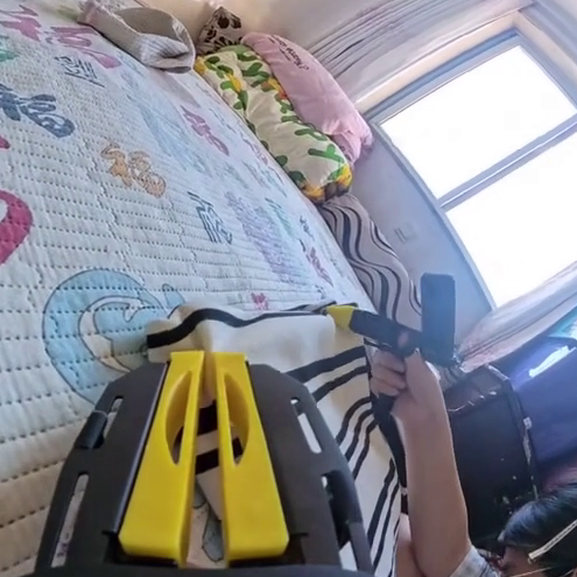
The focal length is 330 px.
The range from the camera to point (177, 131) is 44.4 cm.
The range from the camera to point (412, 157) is 199.8 cm.
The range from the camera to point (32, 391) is 9.5 cm.
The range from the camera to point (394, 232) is 179.2 cm.
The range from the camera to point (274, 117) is 137.8 cm.
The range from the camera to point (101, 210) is 19.6 cm.
